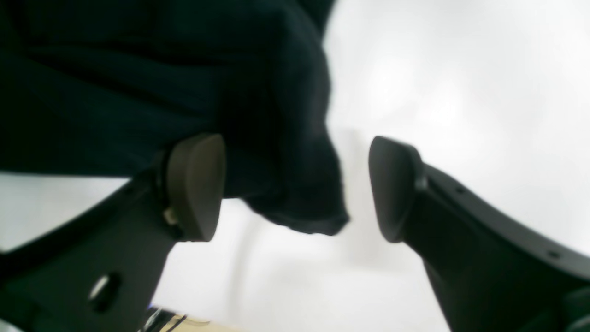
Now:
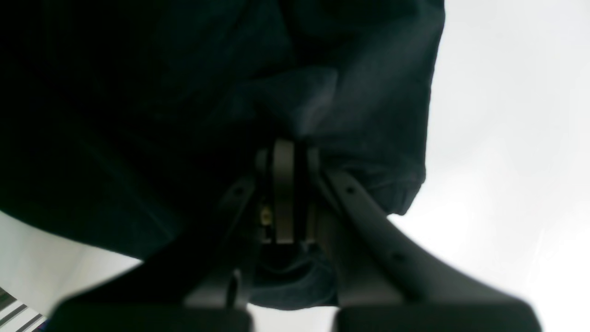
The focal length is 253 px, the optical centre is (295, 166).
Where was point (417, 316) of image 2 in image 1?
on the gripper
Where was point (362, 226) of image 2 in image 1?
on the gripper
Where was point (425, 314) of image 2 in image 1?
on the gripper
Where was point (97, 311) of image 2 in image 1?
on the gripper
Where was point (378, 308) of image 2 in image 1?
on the gripper
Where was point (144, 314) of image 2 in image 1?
on the gripper
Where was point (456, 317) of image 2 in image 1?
on the gripper
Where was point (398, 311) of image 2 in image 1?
on the gripper
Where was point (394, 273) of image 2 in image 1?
on the gripper
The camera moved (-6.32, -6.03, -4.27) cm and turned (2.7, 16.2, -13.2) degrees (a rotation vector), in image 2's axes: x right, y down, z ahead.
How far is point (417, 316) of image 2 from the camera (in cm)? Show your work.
Same point in image 1: it moves with the camera, so can't triangulate
Depth by eye ≈ 3.9 cm
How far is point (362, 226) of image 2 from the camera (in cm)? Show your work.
Same point in image 1: it moves with the camera, so can't triangulate
Depth by eye ≈ 6.7 cm
